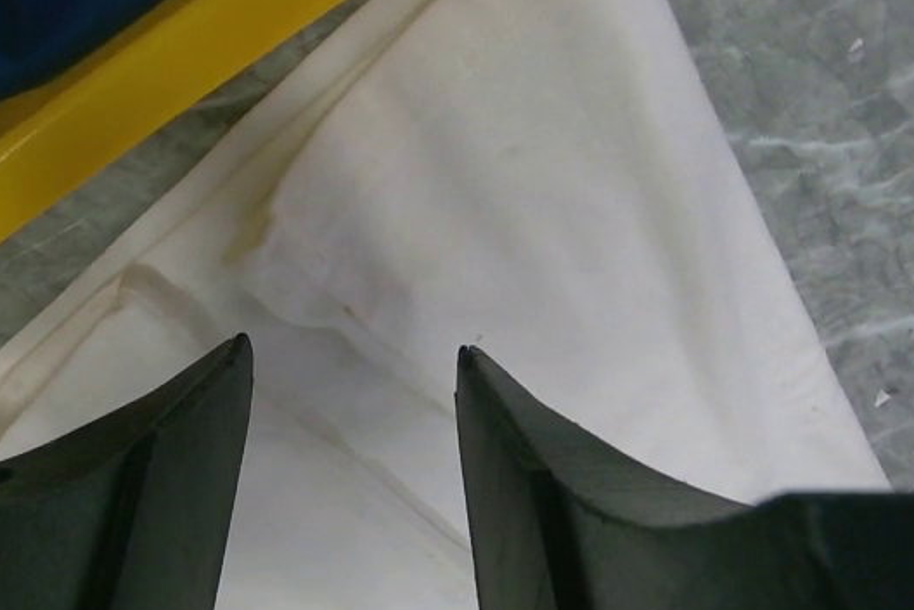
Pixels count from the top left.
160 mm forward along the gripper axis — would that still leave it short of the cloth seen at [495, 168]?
Nope.
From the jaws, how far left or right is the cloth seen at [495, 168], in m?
Right by 0.038 m.
